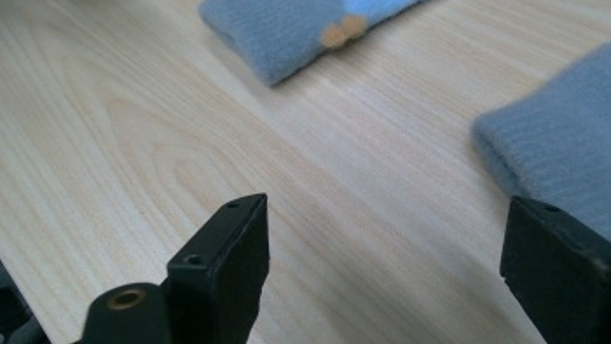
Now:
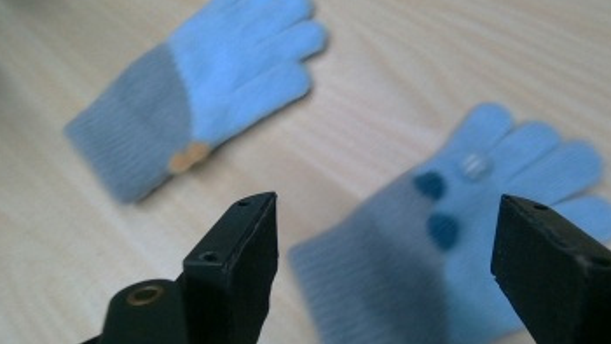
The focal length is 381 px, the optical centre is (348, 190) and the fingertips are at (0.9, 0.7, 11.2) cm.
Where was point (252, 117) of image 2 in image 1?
out of view
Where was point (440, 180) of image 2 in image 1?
out of view
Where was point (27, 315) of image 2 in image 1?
[154, 197]
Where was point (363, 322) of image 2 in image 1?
[594, 187]
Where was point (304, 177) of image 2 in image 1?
[472, 59]
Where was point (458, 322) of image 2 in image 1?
out of view
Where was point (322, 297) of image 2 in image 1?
[538, 159]
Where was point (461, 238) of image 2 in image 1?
out of view
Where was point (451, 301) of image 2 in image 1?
out of view
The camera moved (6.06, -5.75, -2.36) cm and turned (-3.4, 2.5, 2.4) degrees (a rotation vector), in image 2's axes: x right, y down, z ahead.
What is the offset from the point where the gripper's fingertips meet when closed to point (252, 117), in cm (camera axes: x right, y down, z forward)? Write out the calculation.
Same point in image 1: out of view, so can't triangulate
Estimated depth ~ 17.9 cm
Right of the camera = (x - centre x) * depth / focal length = (252 - 348) * 17.9 / 381 = -4.5 cm
Down from the camera = (y - centre y) * depth / focal length = (117 - 190) * 17.9 / 381 = -3.4 cm
Offset = (right, down, depth) - fingertips = (-4.5, -3.4, 17.9) - (0.9, 0.7, 11.2) = (-5.4, -4.1, 6.7) cm
Between the fingers? no
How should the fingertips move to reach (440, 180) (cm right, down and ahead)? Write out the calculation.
Same point in image 1: out of view, so can't triangulate
Estimated depth ~ 15.3 cm
Right of the camera = (x - centre x) * depth / focal length = (440 - 348) * 15.3 / 381 = 3.7 cm
Down from the camera = (y - centre y) * depth / focal length = (180 - 190) * 15.3 / 381 = -0.4 cm
Offset = (right, down, depth) - fingertips = (3.7, -0.4, 15.3) - (0.9, 0.7, 11.2) = (2.8, -1.1, 4.1) cm
Between the fingers? no
